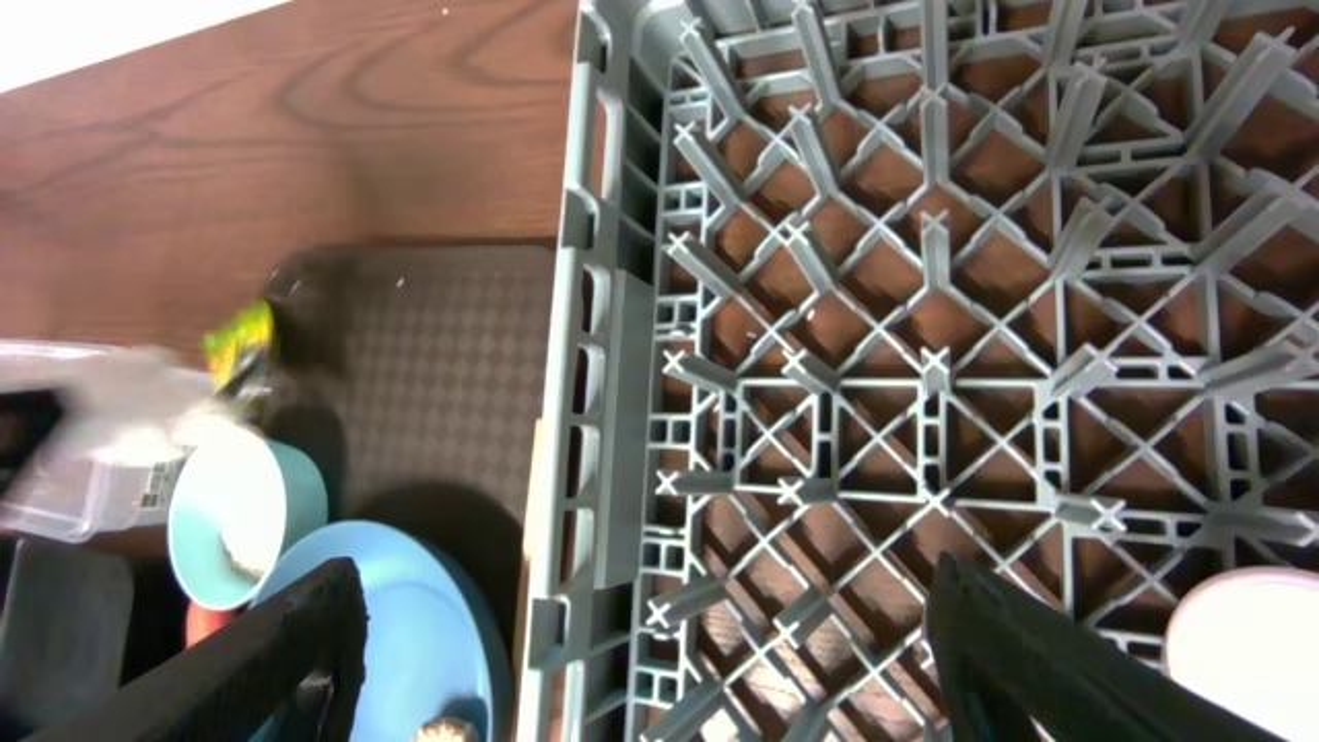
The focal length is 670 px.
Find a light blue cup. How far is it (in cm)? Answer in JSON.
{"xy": [250, 481], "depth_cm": 48.4}
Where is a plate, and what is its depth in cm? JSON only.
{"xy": [437, 658], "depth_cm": 41.5}
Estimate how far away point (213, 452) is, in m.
0.468
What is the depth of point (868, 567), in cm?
32.4
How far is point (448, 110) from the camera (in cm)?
49.3
